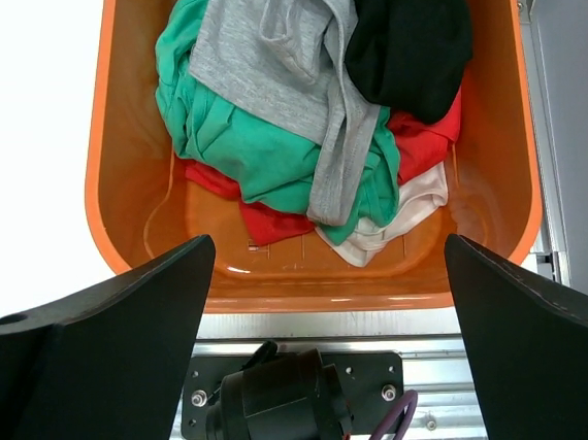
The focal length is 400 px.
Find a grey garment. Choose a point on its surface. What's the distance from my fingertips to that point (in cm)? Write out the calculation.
Where the fingertips would meet: pixel (327, 245), depth ~ 14.9 cm
Grey garment: pixel (287, 47), depth ~ 26.2 cm
Forward = object depth - fingertip depth = 26.2 - 14.9 = 11.3 cm
Right of the fingertips ~ -2.7 cm
Down from the fingertips ~ -11.6 cm
Straight-line distance = sqrt(forward**2 + right**2 + down**2) = sqrt(11.3**2 + (-2.7)**2 + (-11.6)**2) = 16.4 cm
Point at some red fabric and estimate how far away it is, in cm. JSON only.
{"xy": [423, 143], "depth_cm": 33.9}
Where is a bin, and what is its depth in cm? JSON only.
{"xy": [145, 208], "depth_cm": 28.9}
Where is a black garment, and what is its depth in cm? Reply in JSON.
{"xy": [409, 53], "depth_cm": 26.4}
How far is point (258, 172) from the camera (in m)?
0.310
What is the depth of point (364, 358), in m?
0.377
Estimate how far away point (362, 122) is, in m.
0.295
